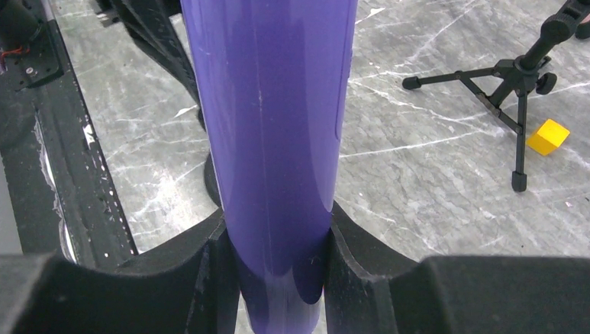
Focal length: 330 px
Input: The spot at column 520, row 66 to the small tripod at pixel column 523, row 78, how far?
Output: 0.012 metres.
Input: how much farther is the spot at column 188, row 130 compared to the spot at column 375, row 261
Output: 0.349 metres.
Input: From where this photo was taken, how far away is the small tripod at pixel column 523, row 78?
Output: 0.316 metres.
